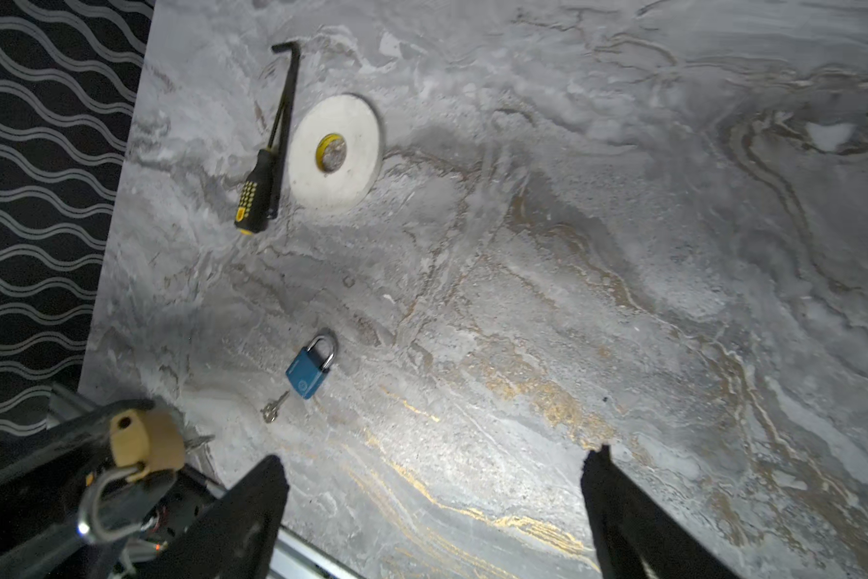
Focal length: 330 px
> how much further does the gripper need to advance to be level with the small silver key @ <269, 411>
205mm
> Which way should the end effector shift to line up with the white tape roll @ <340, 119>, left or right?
left
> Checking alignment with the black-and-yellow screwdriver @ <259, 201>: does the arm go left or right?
left
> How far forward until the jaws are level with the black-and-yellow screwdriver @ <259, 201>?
312mm
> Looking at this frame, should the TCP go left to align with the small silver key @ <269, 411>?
yes
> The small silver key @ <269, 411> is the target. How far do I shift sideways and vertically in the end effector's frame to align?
178mm left and 190mm down
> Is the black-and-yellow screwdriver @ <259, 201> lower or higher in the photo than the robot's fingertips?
higher
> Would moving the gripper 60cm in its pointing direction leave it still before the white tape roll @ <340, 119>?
no
